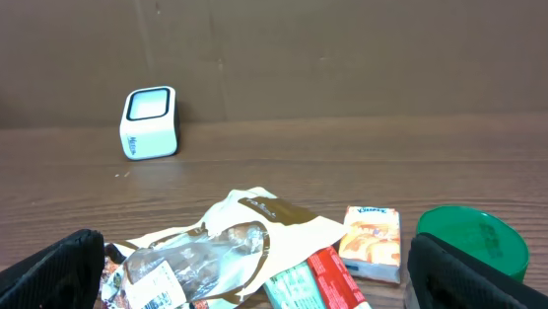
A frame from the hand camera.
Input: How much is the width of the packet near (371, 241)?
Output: 5 cm
